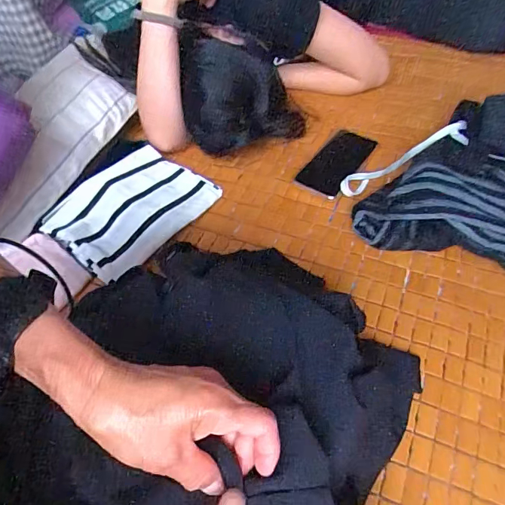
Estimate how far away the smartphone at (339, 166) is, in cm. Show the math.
Edge pixels: (358, 135), (312, 189)
Physical size across the line of sight ≈ 11.7 cm
Size in the image = √((358 − 312)² + (189 − 135)²) = 71 px
Focal length ≈ 430 px
Depth = focal length × physical size / size in the image = 430 × 11.7 / 71 = 70.9 cm
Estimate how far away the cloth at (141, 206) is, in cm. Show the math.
Edge pixels: (38, 229), (221, 191)
Physical size across the line of sight ≈ 27.4 cm
Size in the image = √((221 − 38)² + (229 − 191)²) = 187 px
Depth = focal length × physical size / size in the image = 430 × 27.4 / 187 = 63.0 cm
